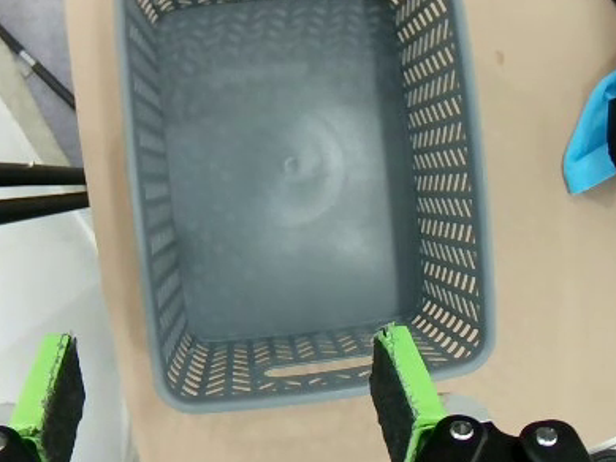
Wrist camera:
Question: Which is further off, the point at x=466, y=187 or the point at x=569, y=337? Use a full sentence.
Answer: Out of the point at x=466, y=187 and the point at x=569, y=337, the one further from the camera is the point at x=569, y=337.

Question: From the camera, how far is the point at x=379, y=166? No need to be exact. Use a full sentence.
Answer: From the viewpoint of this photo, the point at x=379, y=166 is 19 inches away.

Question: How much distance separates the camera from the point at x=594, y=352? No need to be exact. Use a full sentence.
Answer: The distance from the camera to the point at x=594, y=352 is 21 inches.

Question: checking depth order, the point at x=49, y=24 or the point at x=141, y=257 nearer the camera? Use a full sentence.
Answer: For the point at x=49, y=24 versus the point at x=141, y=257, closer to the camera is the point at x=141, y=257.

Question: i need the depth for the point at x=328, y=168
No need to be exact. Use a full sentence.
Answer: As far as I can tell, the point at x=328, y=168 is 19 inches from the camera.

